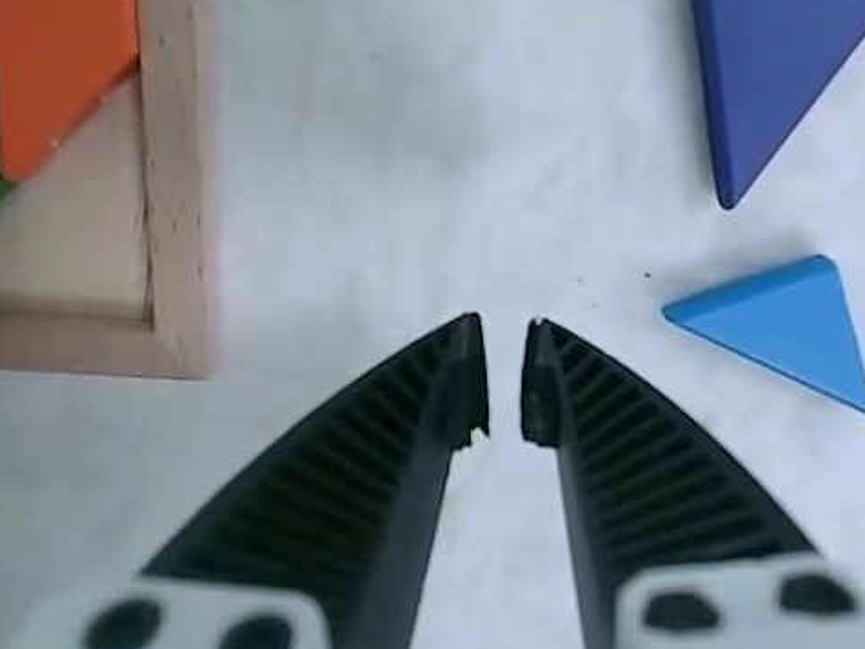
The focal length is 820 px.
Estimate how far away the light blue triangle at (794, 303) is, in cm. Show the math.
Actual size ≈ 2.4 cm
Endpoints: (765, 366), (817, 256)
Size in pixels = √((817 - 765)² + (366 - 256)²) = 122 px
Distance from the camera = focal length · actual size / size in pixels = 820 · 2.4 / 122 = 16.1 cm
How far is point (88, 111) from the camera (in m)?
0.15
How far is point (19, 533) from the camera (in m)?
0.18
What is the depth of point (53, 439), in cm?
17.1
